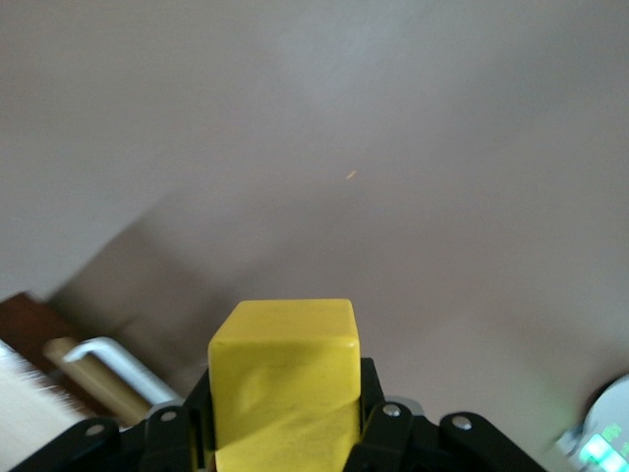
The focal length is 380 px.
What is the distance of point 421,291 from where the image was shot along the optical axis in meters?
0.493

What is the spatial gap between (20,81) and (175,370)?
38.6 centimetres

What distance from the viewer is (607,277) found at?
496 millimetres

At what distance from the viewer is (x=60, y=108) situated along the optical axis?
41.9 centimetres

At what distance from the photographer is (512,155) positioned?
1.472ft

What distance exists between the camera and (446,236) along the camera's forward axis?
1.556ft

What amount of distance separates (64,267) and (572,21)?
0.654 meters

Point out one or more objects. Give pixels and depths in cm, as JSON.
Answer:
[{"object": "yellow block", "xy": [284, 379], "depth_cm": 12.5}]

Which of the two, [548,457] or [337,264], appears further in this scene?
[548,457]

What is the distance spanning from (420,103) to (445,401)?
40.7cm

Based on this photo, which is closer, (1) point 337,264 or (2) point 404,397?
(1) point 337,264

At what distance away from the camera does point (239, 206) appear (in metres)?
0.455

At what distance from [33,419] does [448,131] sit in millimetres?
523

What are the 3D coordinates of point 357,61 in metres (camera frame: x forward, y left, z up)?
(0.416, -0.044, 0.193)

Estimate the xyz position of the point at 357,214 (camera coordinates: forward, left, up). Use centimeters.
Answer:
(46.3, -4.9, 2.8)

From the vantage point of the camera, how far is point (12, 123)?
0.421 meters

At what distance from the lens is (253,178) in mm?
447

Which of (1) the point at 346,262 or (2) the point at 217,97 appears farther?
(1) the point at 346,262
